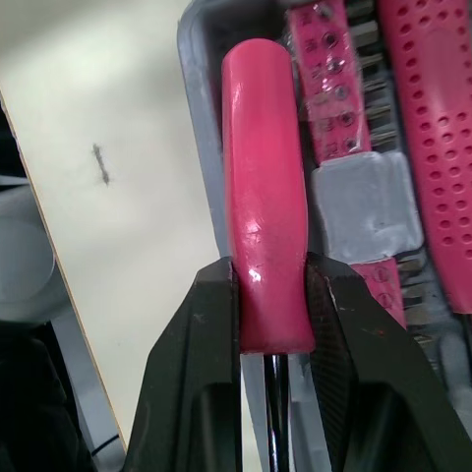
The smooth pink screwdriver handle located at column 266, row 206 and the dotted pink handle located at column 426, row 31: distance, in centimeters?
7.2 cm
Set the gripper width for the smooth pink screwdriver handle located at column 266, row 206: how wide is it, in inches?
0.8 in
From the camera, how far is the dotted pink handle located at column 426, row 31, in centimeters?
10.9 cm
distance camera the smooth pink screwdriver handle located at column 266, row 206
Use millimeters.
92 mm
